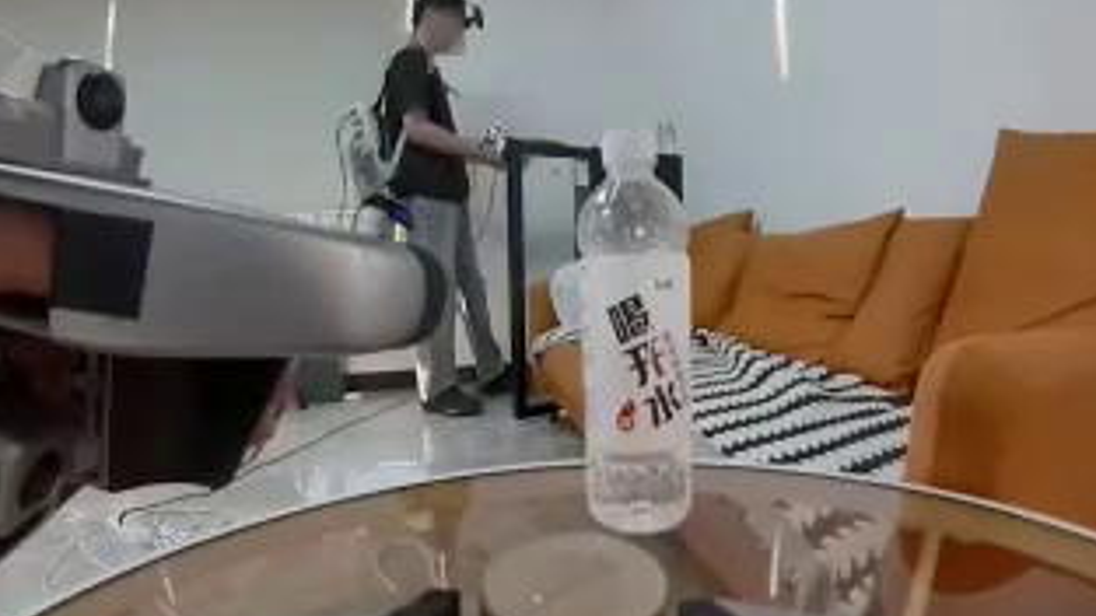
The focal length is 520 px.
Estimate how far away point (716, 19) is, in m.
1.778
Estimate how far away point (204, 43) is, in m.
2.450
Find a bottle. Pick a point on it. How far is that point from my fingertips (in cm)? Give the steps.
Where the fingertips would meet: at (521, 583), depth ≈ 10.7 cm
Bottle: at (628, 225), depth ≈ 28.4 cm
Ahead = object depth - fingertip depth = 28.4 - 10.7 = 17.7 cm
Right of the fingertips ≈ 4.8 cm
Down from the fingertips ≈ -11.4 cm
Straight-line distance = sqrt(ahead^2 + right^2 + down^2) = sqrt(17.7^2 + 4.8^2 + (-11.4)^2) = 21.6 cm
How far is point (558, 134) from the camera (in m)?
2.804
